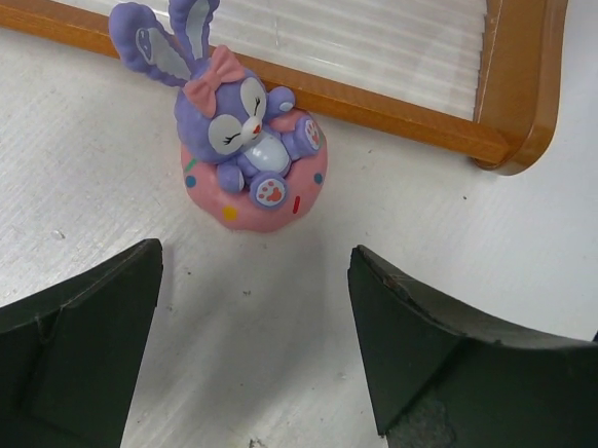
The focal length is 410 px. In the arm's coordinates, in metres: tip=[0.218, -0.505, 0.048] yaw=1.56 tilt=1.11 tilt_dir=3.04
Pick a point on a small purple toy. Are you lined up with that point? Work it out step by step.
Small purple toy: pixel (224, 111)
Going straight down, the gripper lands at: (245, 257)
Error right in the image: about -0.014 m
Error up in the image: about 0.043 m
Image right, in the arm's axes = (cos(yaw), sin(yaw)) = (cos(1.56), sin(1.56)) = (0.011, 1.000)
Image up, in the arm's axes = (-sin(yaw), cos(yaw)) = (-1.000, 0.011)
Move = error right * image right + error up * image up = -0.014 * (0.011, 1.000) + 0.043 * (-1.000, 0.011) = (-0.043, -0.014) m
Goal = tip + move = (0.218, -0.505) + (-0.043, -0.014) = (0.175, -0.519) m
Distance to move = sqrt((-0.043)^2 + (-0.014)^2) = 0.045 m
Lined up (within 0.02 m)? 0.045 >= 0.02, so no
